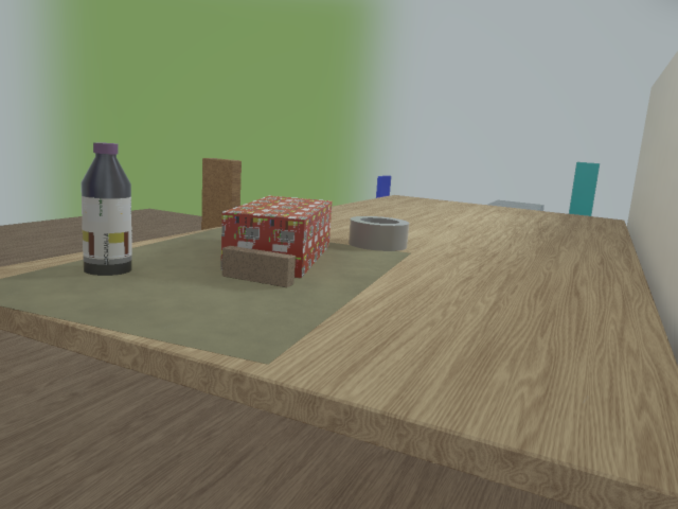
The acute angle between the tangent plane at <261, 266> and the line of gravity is 0°.
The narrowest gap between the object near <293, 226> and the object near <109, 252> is 0.12 meters.
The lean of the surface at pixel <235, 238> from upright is 0°.
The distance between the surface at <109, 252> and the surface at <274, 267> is 0.22 meters.
